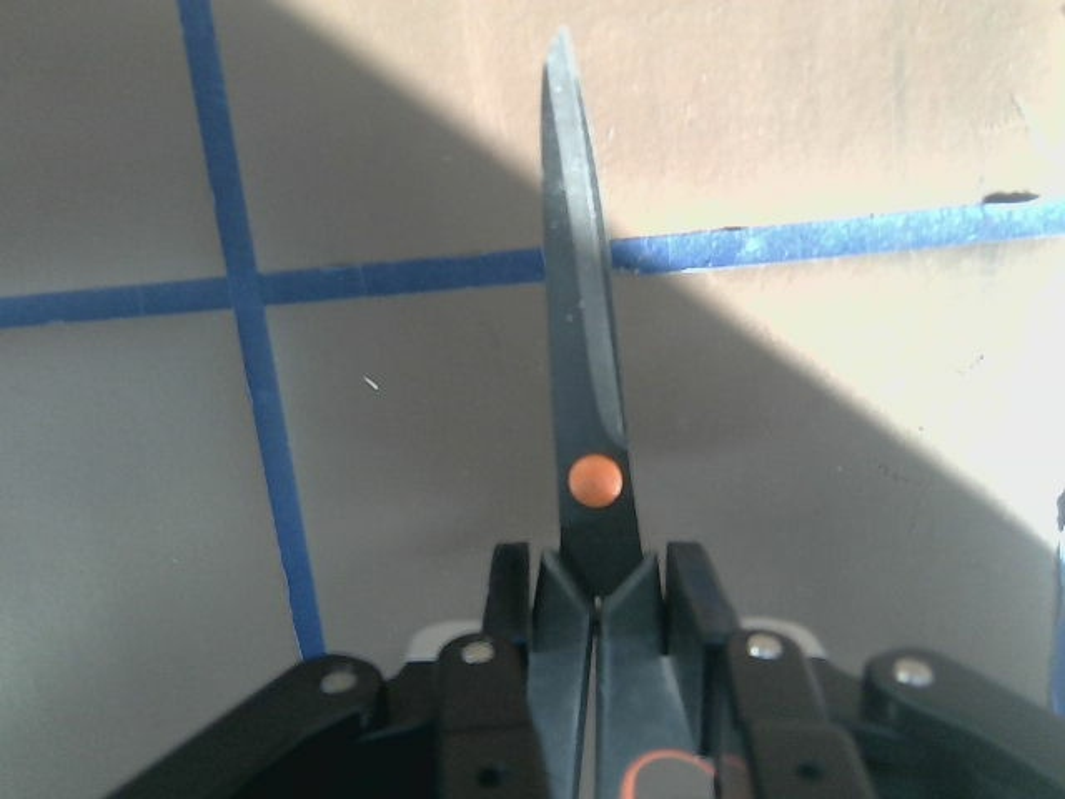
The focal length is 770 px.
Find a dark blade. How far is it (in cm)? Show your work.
Location: (601, 540)
Edge pixels: (549, 314), (612, 311)
Apparent size = √((612 - 549)² + (314 - 311)²) = 63 px
Actual size ≈ 1.2 cm
Distance from the camera = focal length × actual size / apparent size = 770 × 1.2 / 63 = 14.7 cm
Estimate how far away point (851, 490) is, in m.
0.215
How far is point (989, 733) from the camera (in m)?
0.092
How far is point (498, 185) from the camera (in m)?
0.209
